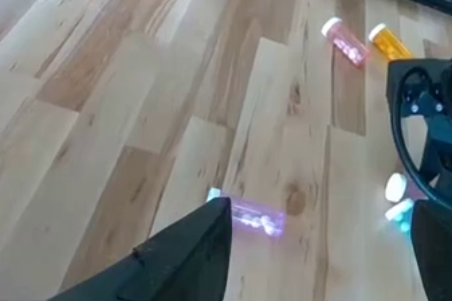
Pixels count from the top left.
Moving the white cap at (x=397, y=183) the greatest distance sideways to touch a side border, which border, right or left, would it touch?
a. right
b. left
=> b.
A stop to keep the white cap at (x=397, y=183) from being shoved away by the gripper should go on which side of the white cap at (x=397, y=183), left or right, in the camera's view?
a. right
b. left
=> a.
